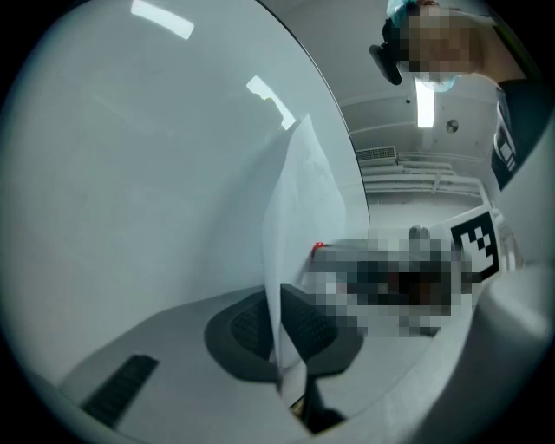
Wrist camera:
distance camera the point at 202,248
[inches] About 3.0 inches from the camera.
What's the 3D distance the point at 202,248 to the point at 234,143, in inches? Around 2.8 inches.
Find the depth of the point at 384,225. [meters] The depth is 1.769 meters.
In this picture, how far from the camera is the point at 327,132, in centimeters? 21.6 centimeters.
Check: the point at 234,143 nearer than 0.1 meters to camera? Yes.
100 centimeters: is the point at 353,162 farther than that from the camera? No.
